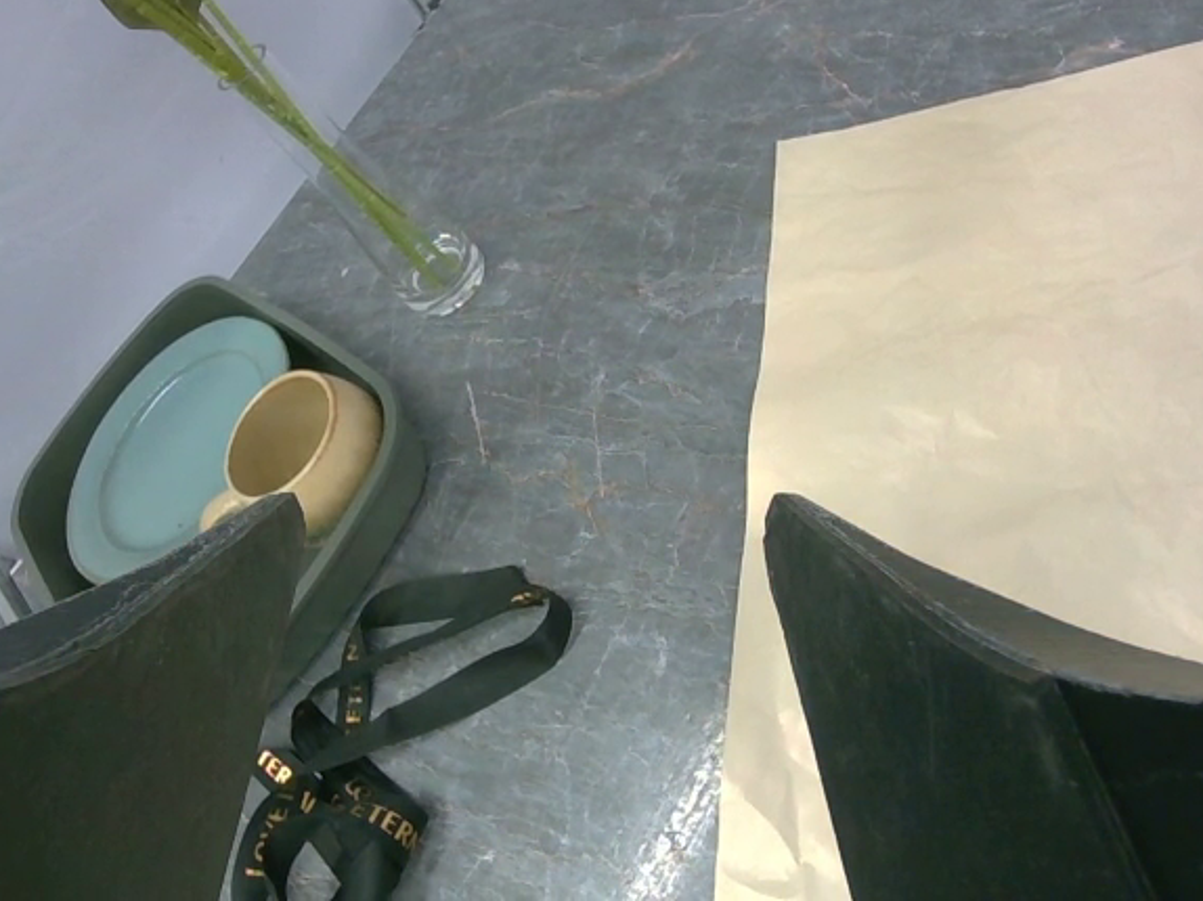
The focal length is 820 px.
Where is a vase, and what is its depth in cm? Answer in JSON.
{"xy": [424, 256], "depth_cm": 57.7}
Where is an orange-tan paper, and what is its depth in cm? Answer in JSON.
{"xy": [988, 386], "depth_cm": 38.5}
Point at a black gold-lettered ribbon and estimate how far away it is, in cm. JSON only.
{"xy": [330, 801], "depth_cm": 44.3}
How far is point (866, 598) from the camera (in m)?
0.10
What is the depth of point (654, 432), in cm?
46.7
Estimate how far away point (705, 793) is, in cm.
36.2
